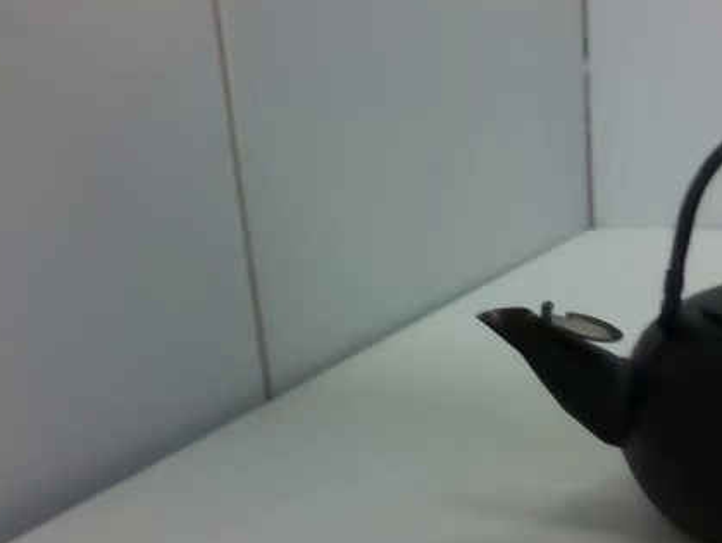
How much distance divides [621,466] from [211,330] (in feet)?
0.731

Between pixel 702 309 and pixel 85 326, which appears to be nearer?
pixel 702 309

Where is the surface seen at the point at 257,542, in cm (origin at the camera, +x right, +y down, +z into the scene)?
(-4.3, 11.4, 43.4)

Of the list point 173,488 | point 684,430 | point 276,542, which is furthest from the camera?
point 173,488

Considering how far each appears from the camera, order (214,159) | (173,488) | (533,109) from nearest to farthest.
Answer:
(173,488), (214,159), (533,109)

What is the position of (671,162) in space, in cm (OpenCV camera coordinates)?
(24.1, -8.4, 84.1)

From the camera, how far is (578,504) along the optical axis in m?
0.436

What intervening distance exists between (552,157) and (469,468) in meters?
0.402

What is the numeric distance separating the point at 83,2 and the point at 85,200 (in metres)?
0.089

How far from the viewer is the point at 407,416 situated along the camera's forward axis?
547mm

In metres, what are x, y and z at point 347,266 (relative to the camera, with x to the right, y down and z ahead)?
(-0.008, -0.003, 0.644)

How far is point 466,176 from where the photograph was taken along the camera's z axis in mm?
735

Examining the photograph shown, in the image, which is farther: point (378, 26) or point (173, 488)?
point (378, 26)

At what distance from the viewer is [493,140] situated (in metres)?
0.759

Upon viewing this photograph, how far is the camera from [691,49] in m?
0.809

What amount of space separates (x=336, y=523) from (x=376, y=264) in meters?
0.251

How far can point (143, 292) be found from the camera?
52.1 centimetres

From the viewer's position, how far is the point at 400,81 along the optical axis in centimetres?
66.7

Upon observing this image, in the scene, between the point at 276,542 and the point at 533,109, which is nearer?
the point at 276,542

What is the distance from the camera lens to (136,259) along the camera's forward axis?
516mm

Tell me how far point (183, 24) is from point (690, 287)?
0.377 metres

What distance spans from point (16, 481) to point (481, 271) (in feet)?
1.285

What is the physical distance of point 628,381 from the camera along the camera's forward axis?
394 mm
